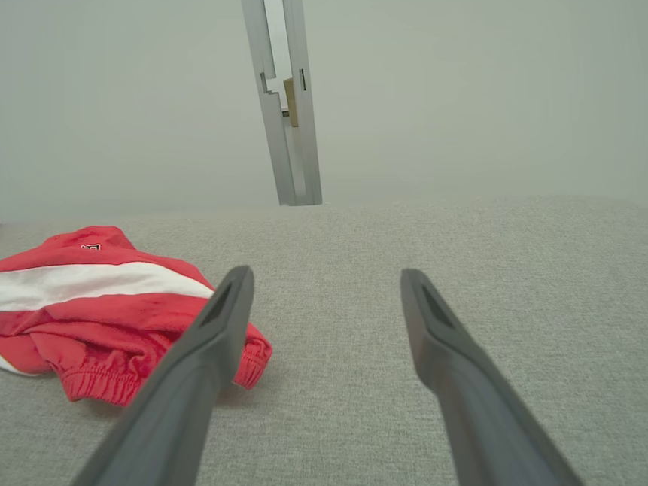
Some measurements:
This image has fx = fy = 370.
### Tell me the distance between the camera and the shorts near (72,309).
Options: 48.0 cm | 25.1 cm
25.1 cm

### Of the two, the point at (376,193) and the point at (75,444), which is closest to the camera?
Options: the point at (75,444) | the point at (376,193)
the point at (75,444)

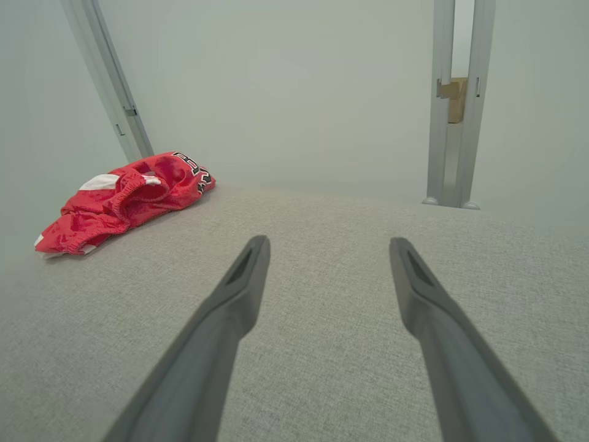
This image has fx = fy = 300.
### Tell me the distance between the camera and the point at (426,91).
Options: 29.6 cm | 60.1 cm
60.1 cm

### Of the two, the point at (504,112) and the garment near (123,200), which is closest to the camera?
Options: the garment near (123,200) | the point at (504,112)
the garment near (123,200)

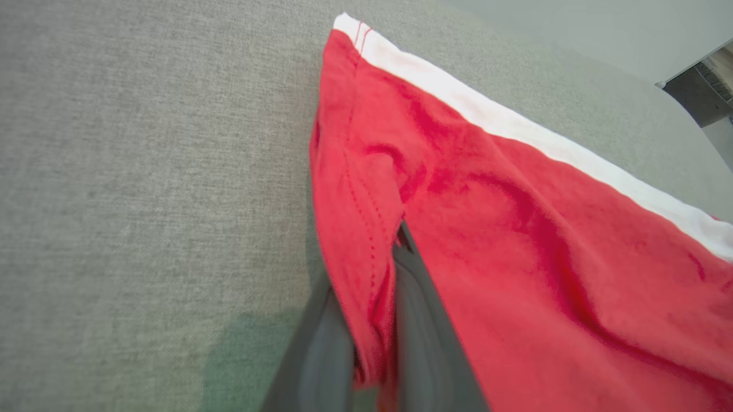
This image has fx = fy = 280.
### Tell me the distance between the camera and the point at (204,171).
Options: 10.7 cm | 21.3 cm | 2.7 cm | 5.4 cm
10.7 cm

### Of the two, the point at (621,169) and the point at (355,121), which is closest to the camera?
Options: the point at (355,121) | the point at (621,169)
the point at (355,121)

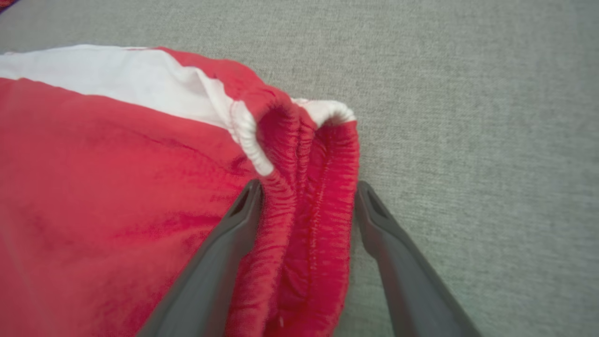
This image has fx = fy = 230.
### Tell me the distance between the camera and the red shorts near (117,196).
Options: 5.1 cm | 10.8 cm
10.8 cm

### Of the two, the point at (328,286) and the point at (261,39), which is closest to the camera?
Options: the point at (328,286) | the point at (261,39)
the point at (328,286)

